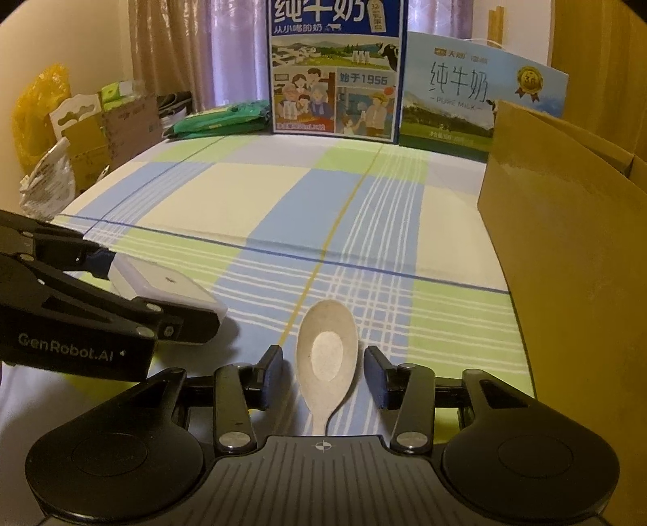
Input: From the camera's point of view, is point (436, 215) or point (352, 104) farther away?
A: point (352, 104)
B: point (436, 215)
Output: A
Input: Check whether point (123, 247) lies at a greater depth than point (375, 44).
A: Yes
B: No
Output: B
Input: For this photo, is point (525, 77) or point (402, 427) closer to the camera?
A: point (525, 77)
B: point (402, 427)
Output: B
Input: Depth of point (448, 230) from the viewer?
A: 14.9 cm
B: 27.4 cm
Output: B
